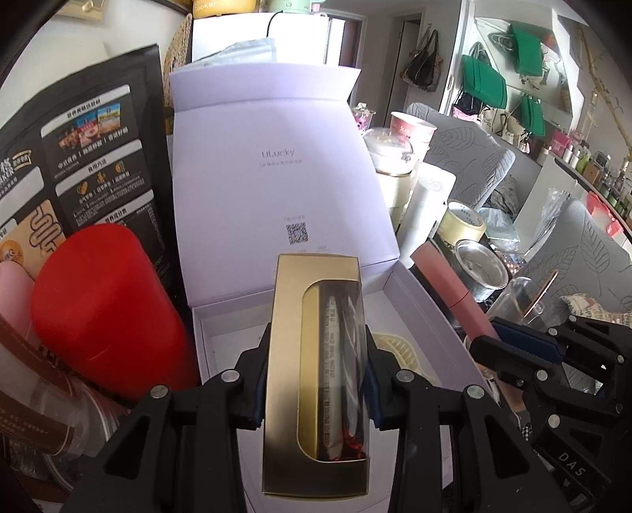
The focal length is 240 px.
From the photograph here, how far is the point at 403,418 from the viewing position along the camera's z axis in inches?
2.51

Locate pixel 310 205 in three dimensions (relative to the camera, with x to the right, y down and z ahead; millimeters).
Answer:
(-4, -61, 232)

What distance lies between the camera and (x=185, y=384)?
6.59 inches

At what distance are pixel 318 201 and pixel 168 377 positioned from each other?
20.7cm

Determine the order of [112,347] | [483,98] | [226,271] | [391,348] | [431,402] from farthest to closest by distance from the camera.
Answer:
[483,98]
[391,348]
[226,271]
[112,347]
[431,402]

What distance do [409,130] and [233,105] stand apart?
0.918 feet

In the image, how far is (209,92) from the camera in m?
0.200

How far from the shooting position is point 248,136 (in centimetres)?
22.3

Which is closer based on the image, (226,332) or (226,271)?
(226,271)

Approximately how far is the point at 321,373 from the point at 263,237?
6.21 inches

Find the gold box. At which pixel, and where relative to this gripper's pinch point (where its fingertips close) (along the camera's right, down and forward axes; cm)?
(288, 395), offset (-0.9, 0.9, -5.7)

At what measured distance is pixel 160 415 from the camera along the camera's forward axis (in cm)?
5.2

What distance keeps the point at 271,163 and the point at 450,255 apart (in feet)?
1.058

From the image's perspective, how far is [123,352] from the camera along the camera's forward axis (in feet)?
0.324

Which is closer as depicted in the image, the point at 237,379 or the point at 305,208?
the point at 237,379

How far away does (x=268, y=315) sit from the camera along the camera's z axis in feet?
0.781

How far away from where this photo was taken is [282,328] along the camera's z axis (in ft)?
0.285

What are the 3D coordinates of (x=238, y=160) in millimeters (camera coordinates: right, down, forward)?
(-76, -107, 217)
